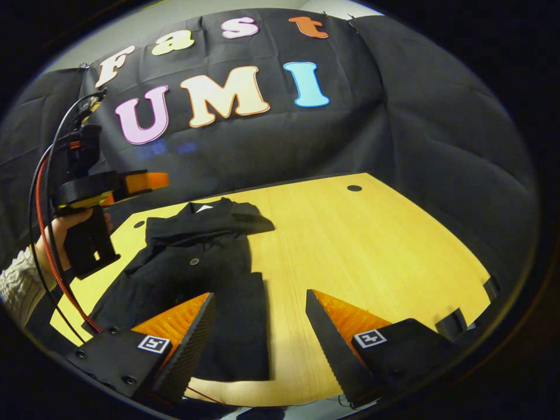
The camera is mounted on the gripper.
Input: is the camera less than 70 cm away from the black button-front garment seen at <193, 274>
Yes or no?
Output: yes
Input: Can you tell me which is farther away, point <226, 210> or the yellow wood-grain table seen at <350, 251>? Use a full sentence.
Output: In terms of distance to the camera, between point <226, 210> and the yellow wood-grain table seen at <350, 251> the larger belongs to point <226, 210>.
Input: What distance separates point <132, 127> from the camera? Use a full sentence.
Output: From the viewpoint of this photo, point <132, 127> is 63.3 cm away.
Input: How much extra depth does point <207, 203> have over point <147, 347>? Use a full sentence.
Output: The additional distance from the camera to point <207, 203>, beyond point <147, 347>, is 62.7 cm.
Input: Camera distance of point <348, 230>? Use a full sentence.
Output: In this image, the depth of point <348, 230> is roughly 40.6 cm.
